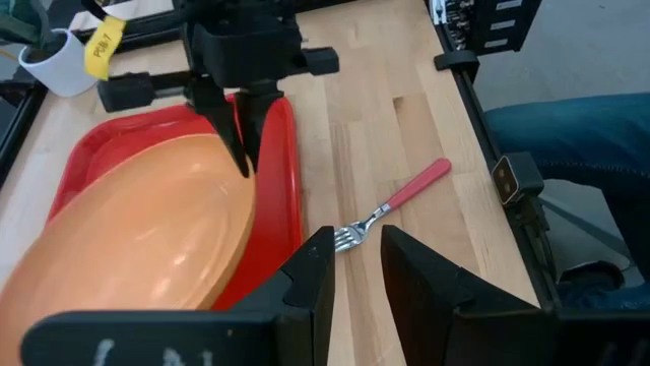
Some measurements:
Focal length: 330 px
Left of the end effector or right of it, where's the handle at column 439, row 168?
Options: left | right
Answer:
right
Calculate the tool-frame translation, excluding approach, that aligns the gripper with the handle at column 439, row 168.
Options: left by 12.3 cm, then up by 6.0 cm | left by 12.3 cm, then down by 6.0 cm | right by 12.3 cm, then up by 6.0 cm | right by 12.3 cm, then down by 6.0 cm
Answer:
right by 12.3 cm, then down by 6.0 cm
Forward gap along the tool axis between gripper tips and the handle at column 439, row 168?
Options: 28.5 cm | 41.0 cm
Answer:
28.5 cm
